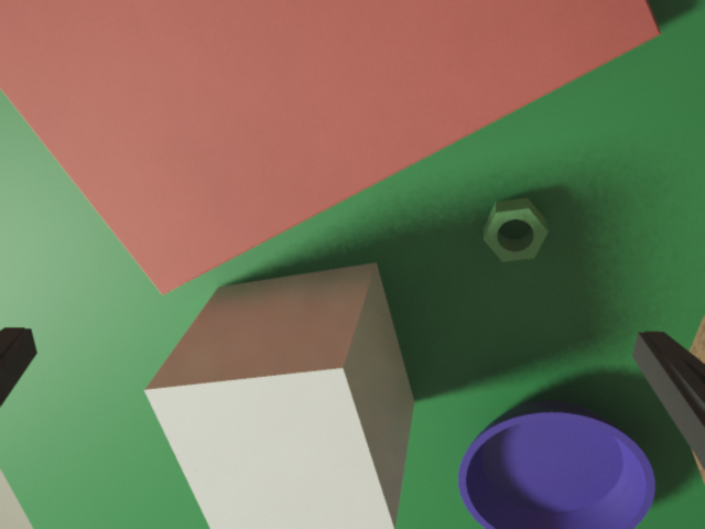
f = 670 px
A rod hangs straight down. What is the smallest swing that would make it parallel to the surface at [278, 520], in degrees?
90

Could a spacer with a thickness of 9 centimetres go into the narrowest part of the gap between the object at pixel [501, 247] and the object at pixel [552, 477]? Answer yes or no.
no

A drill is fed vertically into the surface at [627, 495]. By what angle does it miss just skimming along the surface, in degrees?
26

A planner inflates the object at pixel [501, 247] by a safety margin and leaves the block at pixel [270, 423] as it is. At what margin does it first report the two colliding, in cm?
4

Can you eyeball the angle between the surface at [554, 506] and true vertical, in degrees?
89

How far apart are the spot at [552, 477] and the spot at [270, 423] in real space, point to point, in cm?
12

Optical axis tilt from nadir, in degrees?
30

